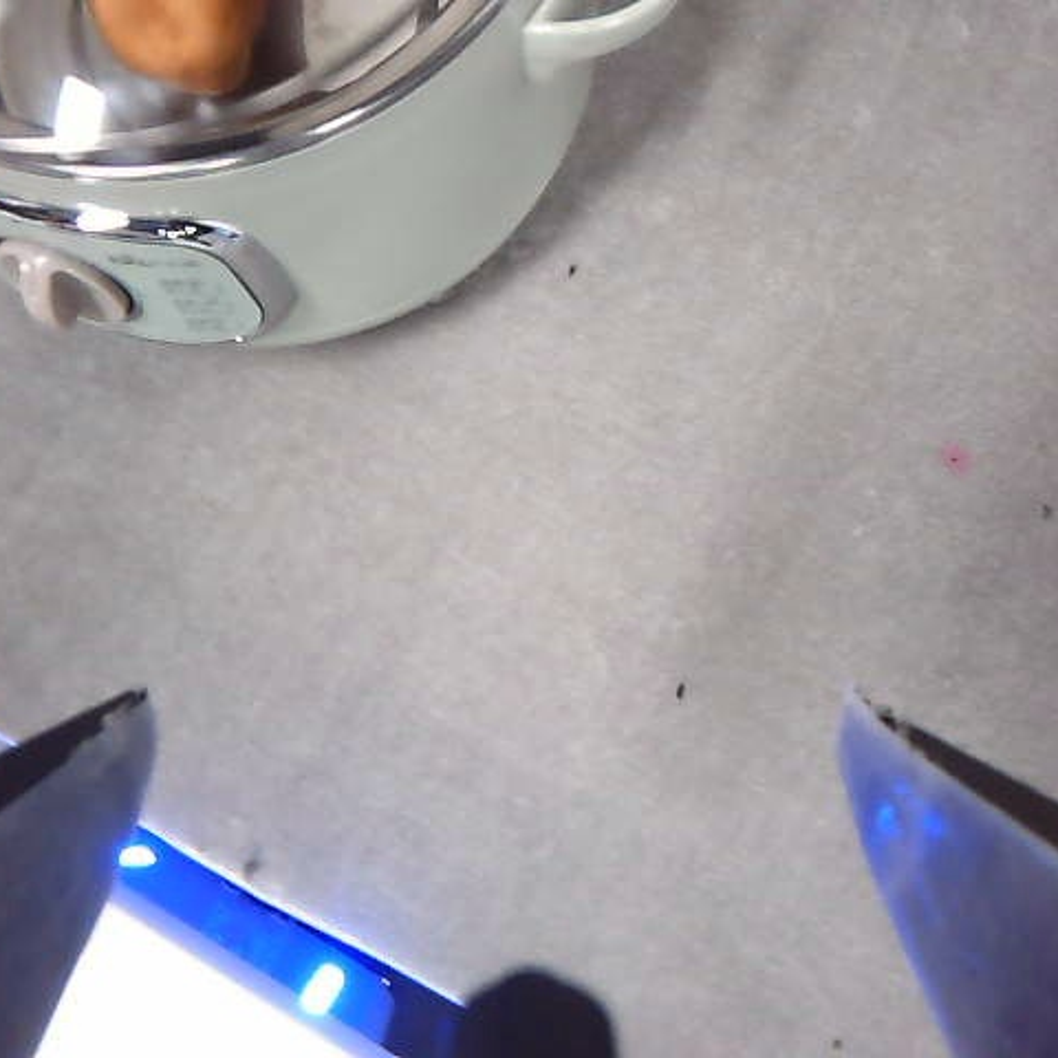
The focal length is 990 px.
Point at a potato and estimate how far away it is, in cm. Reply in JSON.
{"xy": [181, 34], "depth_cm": 29.6}
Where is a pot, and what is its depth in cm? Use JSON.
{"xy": [393, 221], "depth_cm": 30.3}
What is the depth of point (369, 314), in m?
0.347
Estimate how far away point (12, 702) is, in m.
0.369
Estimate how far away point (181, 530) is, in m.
0.379
